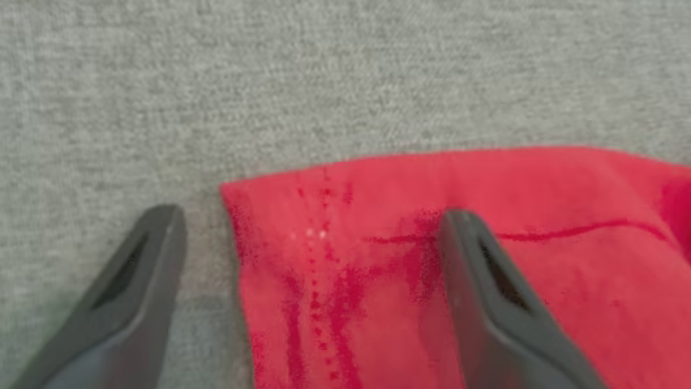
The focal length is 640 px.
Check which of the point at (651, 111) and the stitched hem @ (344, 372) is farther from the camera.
The point at (651, 111).
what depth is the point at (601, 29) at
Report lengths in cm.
14.1 cm.
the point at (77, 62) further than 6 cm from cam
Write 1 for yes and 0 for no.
1
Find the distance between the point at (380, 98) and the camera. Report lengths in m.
0.115 m.
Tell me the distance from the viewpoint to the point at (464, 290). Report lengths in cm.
9.2 cm.
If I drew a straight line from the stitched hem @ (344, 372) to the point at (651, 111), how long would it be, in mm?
89 mm.
